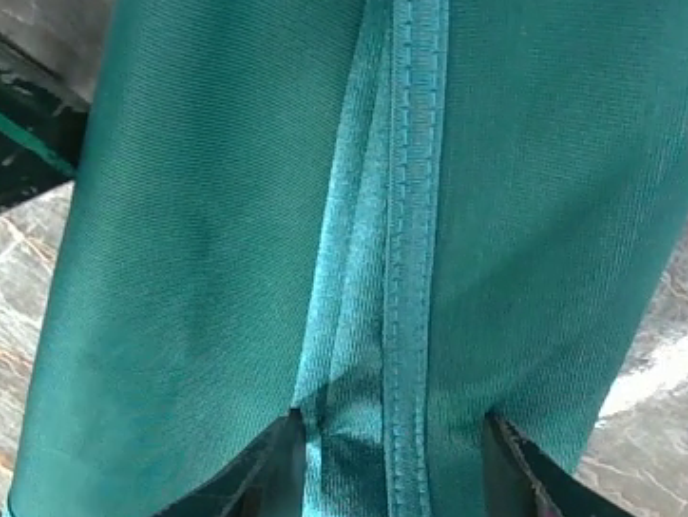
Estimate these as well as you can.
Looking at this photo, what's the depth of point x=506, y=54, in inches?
around 4.7 inches
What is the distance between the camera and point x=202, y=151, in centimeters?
around 13.2 centimeters
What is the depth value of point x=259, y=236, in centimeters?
around 13.9 centimeters
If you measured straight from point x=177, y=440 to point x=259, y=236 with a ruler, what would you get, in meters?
around 0.050 meters
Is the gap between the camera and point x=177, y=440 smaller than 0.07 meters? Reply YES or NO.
NO
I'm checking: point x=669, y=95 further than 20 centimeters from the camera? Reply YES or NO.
NO
